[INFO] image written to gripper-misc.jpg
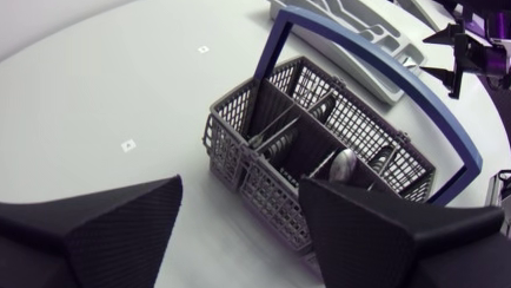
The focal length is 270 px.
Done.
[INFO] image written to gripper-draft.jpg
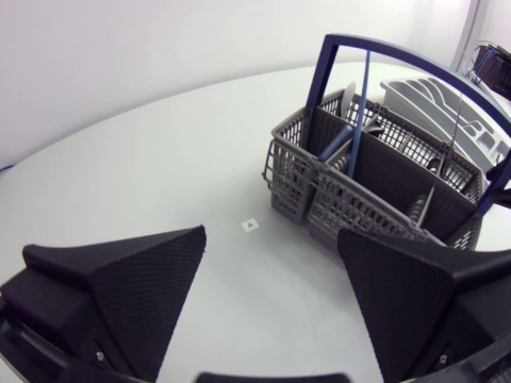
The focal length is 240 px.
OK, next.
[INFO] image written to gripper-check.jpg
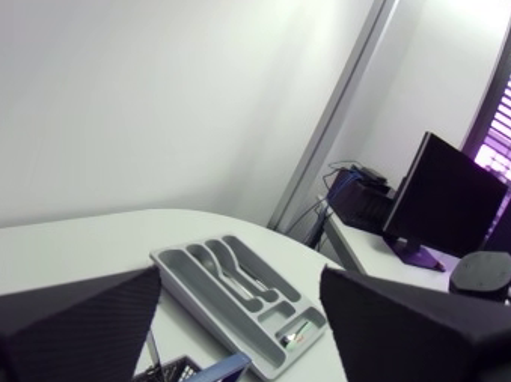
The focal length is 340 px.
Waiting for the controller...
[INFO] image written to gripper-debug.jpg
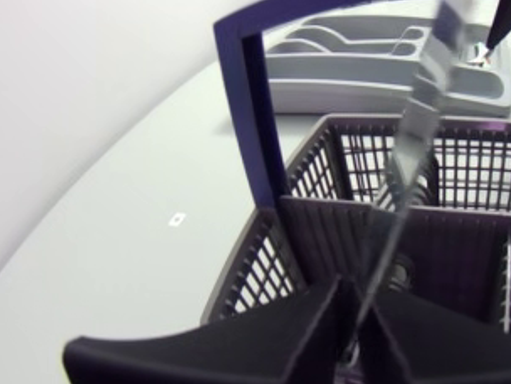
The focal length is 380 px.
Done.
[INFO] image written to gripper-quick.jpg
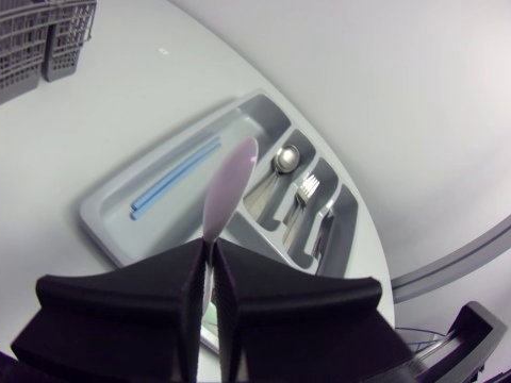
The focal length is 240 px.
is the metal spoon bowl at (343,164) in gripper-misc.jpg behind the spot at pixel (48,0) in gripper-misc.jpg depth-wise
no
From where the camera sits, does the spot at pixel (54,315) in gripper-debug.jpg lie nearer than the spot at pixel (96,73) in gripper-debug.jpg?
yes
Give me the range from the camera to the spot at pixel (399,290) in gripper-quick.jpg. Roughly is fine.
526 mm
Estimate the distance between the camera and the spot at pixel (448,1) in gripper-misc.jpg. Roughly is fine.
1043 mm
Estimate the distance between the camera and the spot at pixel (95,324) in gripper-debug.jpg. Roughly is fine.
323 mm
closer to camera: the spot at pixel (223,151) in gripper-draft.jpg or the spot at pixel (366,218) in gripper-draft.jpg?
the spot at pixel (366,218) in gripper-draft.jpg
